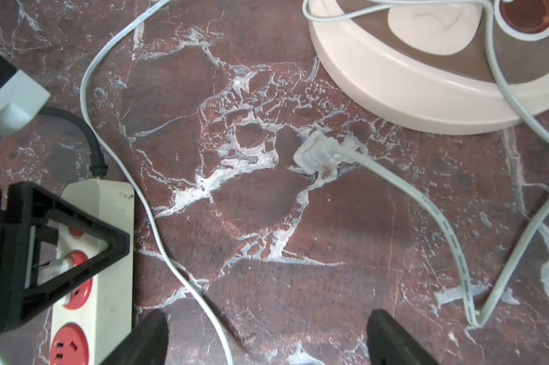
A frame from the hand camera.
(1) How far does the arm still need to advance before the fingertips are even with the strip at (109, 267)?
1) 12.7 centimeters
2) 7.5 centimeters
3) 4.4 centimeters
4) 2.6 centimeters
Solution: 2
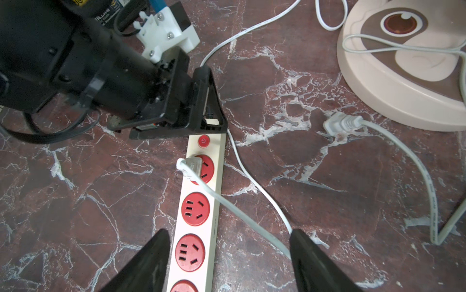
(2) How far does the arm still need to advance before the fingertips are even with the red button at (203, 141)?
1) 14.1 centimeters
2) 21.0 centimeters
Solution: 1
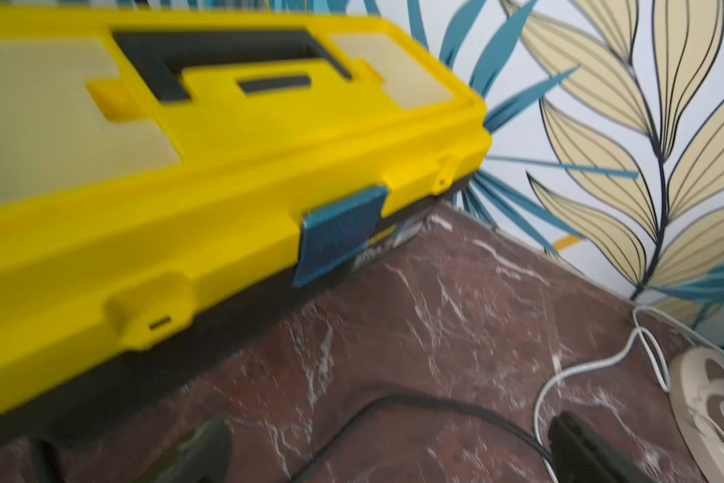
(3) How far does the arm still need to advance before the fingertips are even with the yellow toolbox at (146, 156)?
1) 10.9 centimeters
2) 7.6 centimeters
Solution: 2
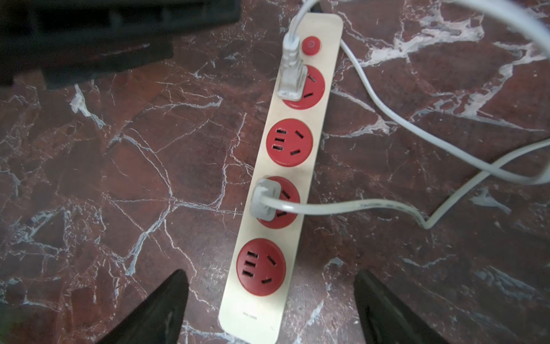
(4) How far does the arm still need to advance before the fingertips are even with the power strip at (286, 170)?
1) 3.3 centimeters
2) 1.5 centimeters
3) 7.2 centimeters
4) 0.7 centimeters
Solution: 3
